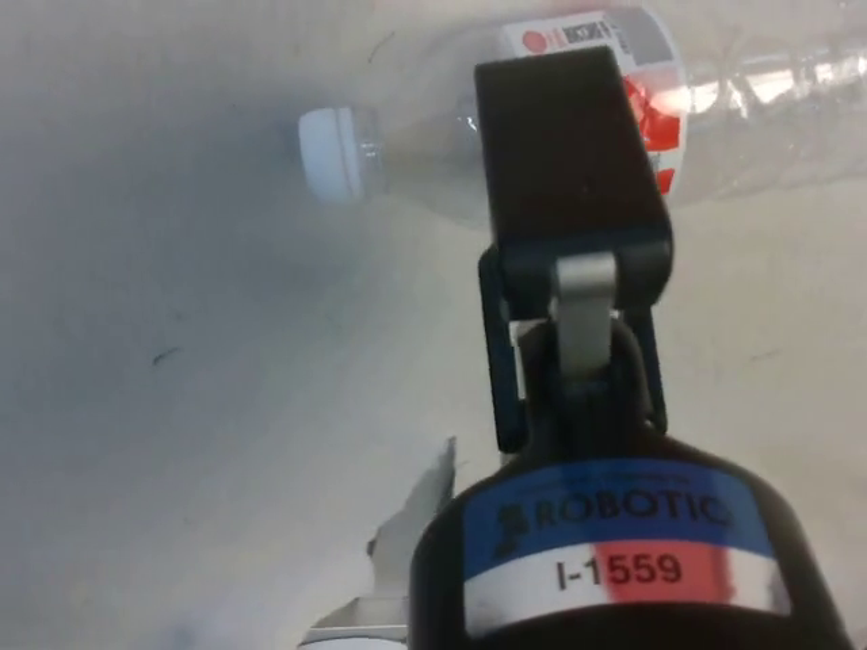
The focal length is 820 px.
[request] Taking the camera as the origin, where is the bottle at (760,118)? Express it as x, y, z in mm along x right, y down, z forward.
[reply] 106, -72, 271
